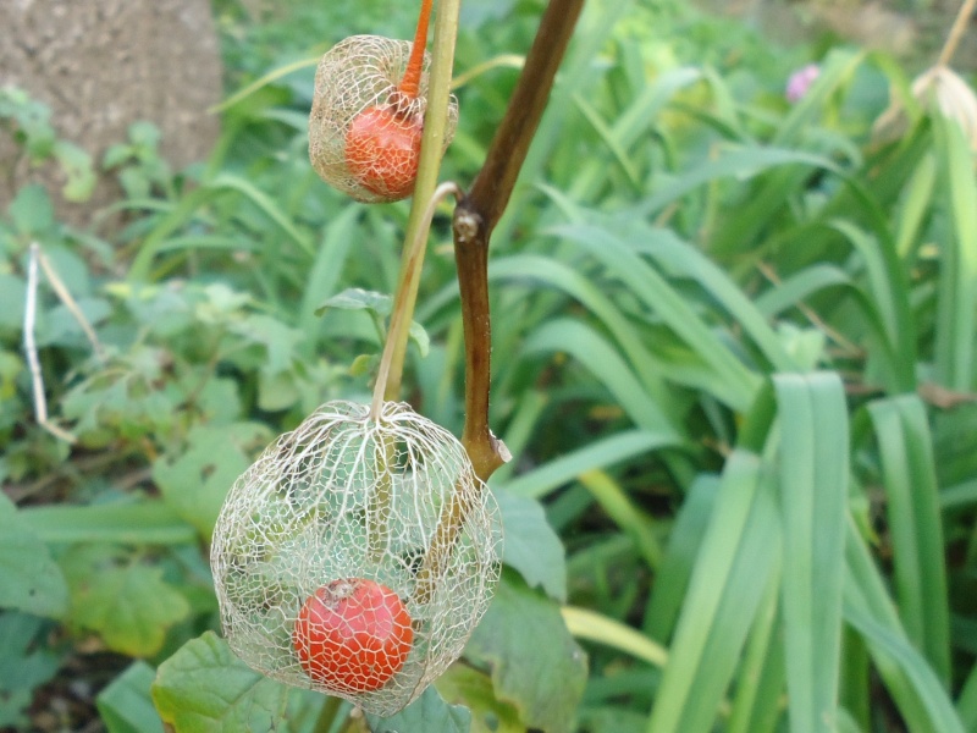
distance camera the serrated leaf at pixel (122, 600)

I'd estimate 27.9 cm.

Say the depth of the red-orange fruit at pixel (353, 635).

17.5 cm from the camera.

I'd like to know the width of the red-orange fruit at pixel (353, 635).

Best guess: 1.7 cm.

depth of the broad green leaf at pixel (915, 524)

That's 30.9 cm.

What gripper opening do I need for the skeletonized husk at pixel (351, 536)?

4.5 cm or so.

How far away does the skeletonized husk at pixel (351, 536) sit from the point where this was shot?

Maybe 17.8 cm.

